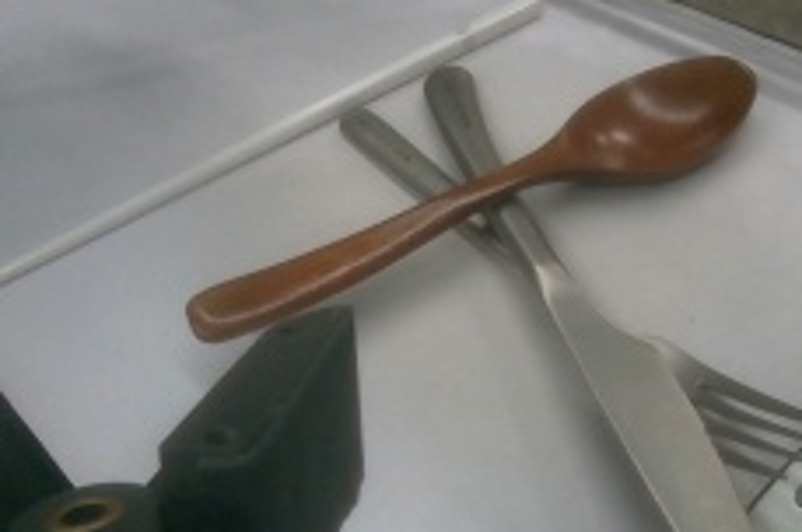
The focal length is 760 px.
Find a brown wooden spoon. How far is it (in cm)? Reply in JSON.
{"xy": [656, 124], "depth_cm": 22.9}
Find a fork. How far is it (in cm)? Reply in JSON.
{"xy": [751, 421], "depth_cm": 18.9}
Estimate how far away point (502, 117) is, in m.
0.262
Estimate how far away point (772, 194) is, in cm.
23.1
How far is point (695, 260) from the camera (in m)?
0.221
